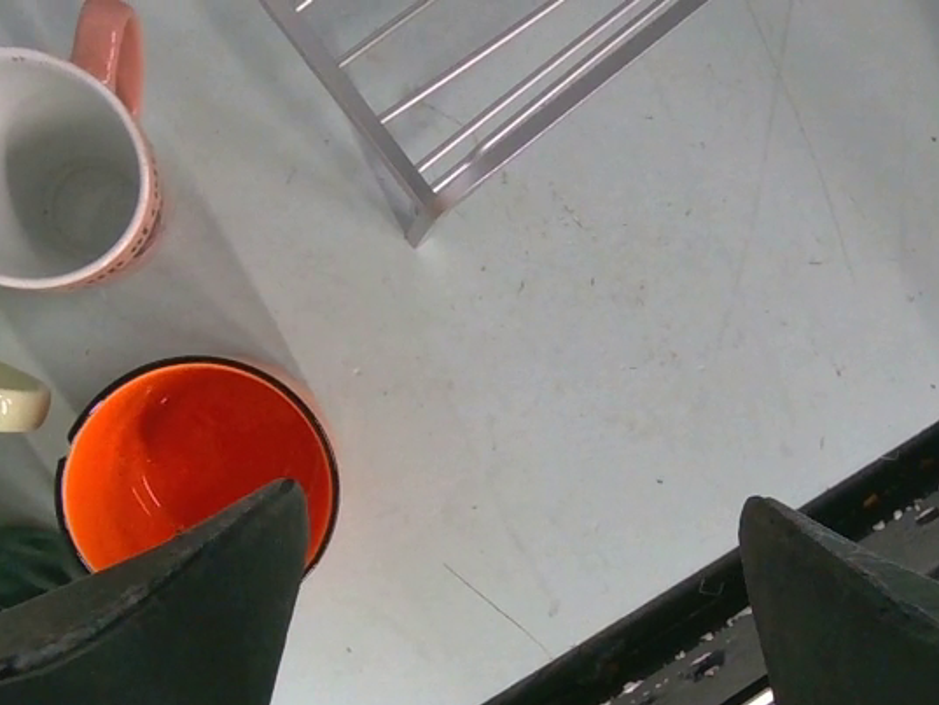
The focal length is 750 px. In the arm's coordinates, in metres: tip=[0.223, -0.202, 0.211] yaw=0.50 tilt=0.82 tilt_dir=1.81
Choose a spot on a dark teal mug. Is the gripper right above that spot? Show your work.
Dark teal mug: pixel (7, 564)
Spot straight below the gripper: (410, 420)
Gap right in the picture ≈ -0.146 m
Gap up in the picture ≈ -0.041 m
Picture right, in the arm's axes = (cos(yaw), sin(yaw)) = (cos(0.50), sin(0.50)) = (0.878, 0.479)
Picture up, in the arm's axes = (-sin(yaw), cos(yaw)) = (-0.479, 0.878)
Move = gap right × picture right + gap up × picture up = -0.146 × (0.878, 0.479) + (-0.041) × (-0.479, 0.878) = (-0.109, -0.106) m
New position = tip + move = (0.223, -0.202) + (-0.109, -0.106) = (0.114, -0.308) m
Distance to move = √((-0.109)² + (-0.106)²) = 0.152 m
Lined up (within 0.02 m)? 0.152 ≥ 0.02, so no
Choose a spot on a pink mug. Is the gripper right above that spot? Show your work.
Pink mug: pixel (21, 175)
Spot straight below the gripper: (410, 420)
Gap right in the picture ≈ -0.142 m
Gap up in the picture ≈ 0.096 m
Picture right, in the arm's axes = (cos(yaw), sin(yaw)) = (cos(0.50), sin(0.50)) = (0.878, 0.479)
Picture up, in the arm's axes = (-sin(yaw), cos(yaw)) = (-0.479, 0.878)
Move = gap right × picture right + gap up × picture up = -0.142 × (0.878, 0.479) + 0.096 × (-0.479, 0.878) = (-0.171, 0.016) m
New position = tip + move = (0.223, -0.202) + (-0.171, 0.016) = (0.052, -0.186) m
Distance to move = √((-0.171)² + 0.016²) = 0.172 m
Lined up (within 0.02 m)? 0.172 ≥ 0.02, so no
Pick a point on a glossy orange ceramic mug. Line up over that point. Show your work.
Glossy orange ceramic mug: pixel (198, 429)
Spot straight below the gripper: (410, 420)
Gap right in the picture ≈ -0.090 m
Gap up in the picture ≈ -0.001 m
Picture right, in the arm's axes = (cos(yaw), sin(yaw)) = (cos(0.50), sin(0.50)) = (0.878, 0.479)
Picture up, in the arm's axes = (-sin(yaw), cos(yaw)) = (-0.479, 0.878)
Move = gap right × picture right + gap up × picture up = -0.090 × (0.878, 0.479) + (-0.001) × (-0.479, 0.878) = (-0.079, -0.044) m
New position = tip + move = (0.223, -0.202) + (-0.079, -0.044) = (0.144, -0.246) m
Distance to move = √((-0.079)² + (-0.044)²) = 0.090 m
Lined up already (within 0.02 m)? 0.090 ≥ 0.02, so no
